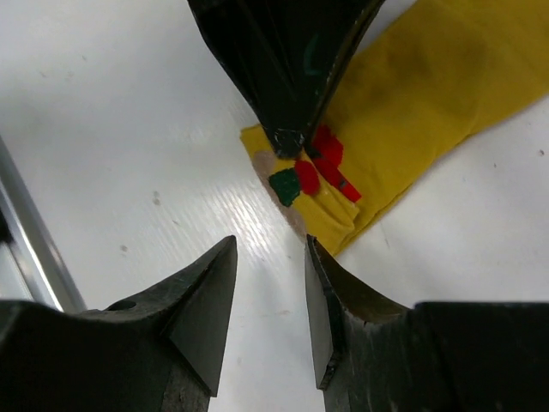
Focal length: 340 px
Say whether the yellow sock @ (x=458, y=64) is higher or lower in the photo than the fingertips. higher
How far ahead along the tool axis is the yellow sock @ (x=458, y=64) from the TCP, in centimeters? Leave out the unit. 9.0
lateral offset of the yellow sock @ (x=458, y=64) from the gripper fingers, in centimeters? 9.8 to the right
